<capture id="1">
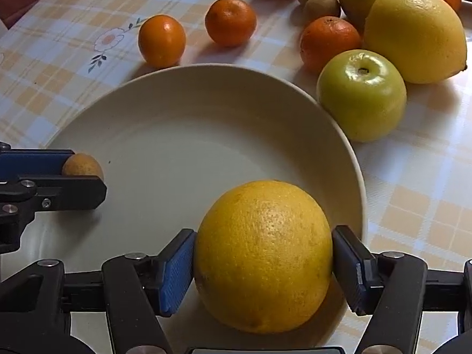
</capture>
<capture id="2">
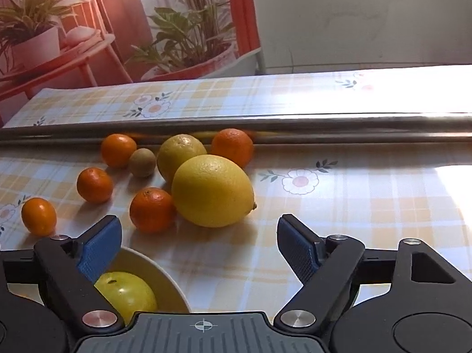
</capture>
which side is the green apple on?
left
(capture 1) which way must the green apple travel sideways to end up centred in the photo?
left
